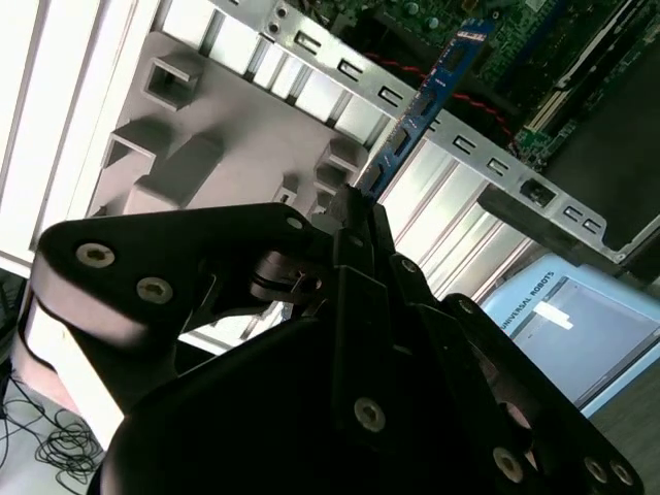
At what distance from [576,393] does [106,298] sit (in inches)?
22.85

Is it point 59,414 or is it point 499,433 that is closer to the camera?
point 499,433

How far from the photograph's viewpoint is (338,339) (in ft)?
0.25

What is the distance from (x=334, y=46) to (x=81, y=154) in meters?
0.30

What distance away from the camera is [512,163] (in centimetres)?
20.4

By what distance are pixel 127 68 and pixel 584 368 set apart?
0.57m

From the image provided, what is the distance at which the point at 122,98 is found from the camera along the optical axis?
1.132 ft

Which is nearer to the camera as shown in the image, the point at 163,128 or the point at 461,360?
the point at 461,360

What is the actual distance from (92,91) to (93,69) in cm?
1.8

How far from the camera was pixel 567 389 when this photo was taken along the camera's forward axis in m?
0.49

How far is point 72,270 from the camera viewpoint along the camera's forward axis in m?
0.07

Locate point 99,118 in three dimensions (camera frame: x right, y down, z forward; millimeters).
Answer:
(-200, -111, 352)

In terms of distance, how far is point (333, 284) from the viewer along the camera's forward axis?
0.319ft

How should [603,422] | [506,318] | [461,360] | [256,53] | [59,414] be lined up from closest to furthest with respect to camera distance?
[461,360], [256,53], [506,318], [59,414], [603,422]

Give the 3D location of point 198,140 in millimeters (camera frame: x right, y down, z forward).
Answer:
(-112, -90, 350)

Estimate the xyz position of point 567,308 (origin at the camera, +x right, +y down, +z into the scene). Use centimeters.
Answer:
(25.2, 6.7, 42.8)

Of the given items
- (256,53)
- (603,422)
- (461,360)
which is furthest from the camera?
(603,422)

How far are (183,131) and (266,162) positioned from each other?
0.08 m

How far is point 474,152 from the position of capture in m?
0.20

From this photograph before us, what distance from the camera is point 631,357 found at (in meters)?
0.48

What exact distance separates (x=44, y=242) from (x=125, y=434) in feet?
0.12

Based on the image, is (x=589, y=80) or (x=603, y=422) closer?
(x=589, y=80)

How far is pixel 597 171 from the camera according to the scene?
0.31 meters
